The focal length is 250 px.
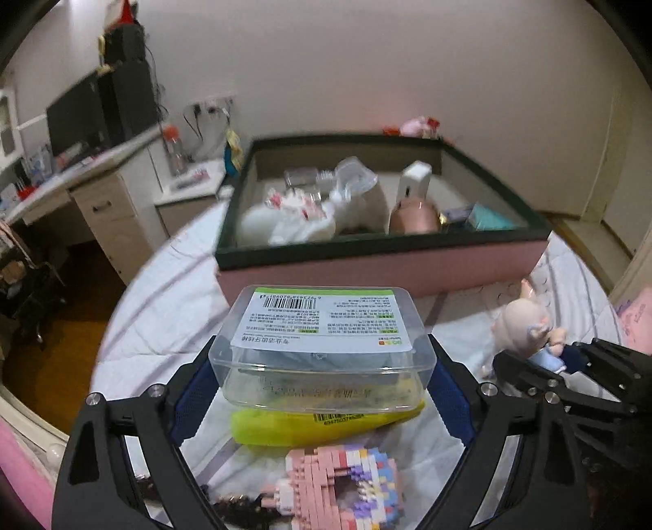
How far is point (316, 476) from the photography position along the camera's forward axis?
0.081 metres

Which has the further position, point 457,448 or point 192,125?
point 192,125

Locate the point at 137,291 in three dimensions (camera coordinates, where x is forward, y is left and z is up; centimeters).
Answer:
(18.3, 16.5, -2.1)

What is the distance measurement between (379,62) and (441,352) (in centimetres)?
134.0

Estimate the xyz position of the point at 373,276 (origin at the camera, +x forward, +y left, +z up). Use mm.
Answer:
(156, -34, -5)

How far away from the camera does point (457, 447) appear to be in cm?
9.9

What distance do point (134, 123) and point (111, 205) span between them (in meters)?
0.378

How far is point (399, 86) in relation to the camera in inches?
39.08

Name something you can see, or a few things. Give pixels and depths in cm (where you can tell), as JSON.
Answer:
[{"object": "teal packet", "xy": [489, 218], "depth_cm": 19.1}, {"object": "figurine", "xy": [526, 322], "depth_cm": 10.8}, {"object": "clear plastic box", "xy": [322, 326]}, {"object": "yellow packet", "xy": [310, 426], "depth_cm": 10.4}, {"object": "pink brick model", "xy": [338, 485]}]

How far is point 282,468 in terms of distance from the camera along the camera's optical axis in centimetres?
9.8

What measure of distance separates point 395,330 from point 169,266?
205mm

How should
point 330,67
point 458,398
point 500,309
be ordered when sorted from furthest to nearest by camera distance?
point 330,67 → point 500,309 → point 458,398

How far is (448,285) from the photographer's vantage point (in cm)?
17.5

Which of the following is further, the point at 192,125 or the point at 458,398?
the point at 192,125

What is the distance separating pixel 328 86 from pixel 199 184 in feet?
2.500

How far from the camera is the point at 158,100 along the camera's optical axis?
855 millimetres

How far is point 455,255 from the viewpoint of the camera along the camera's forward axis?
154 mm

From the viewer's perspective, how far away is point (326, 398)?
8.6 cm
